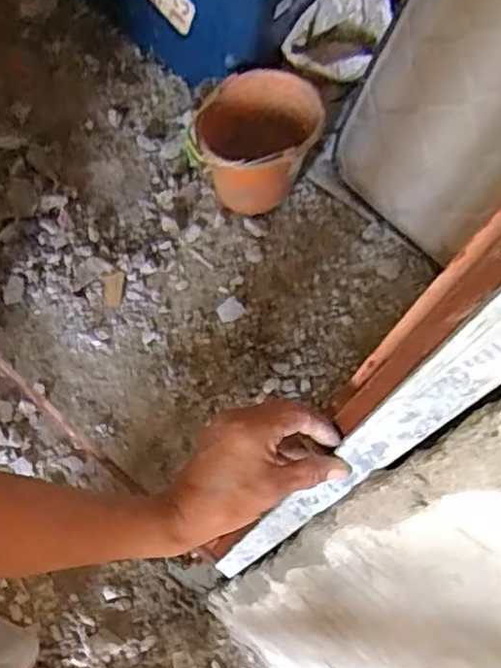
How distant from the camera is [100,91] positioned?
1.920 meters

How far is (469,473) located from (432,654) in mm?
315

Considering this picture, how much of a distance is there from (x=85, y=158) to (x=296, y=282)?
24.79 inches

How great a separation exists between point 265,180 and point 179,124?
351 mm

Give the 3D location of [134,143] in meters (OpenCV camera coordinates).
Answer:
(-0.328, -0.473, 1.871)

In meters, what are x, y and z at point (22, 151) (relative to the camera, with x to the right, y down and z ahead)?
(-0.591, -0.441, 1.733)

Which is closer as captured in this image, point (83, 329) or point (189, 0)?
point (83, 329)

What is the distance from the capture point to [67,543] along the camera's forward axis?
408 millimetres

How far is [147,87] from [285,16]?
391mm

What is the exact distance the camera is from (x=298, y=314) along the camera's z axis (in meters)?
1.694

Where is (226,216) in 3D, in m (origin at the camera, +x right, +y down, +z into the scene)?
(-0.082, -0.271, 1.795)

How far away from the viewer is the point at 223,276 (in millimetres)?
1702

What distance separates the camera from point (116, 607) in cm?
128.0

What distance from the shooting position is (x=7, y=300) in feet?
5.054

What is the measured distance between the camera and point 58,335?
1.524 metres

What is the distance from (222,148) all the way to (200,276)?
11.65 inches

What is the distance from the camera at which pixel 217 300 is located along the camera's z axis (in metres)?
1.670

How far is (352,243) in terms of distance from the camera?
1.816 meters

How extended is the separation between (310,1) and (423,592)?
1583mm
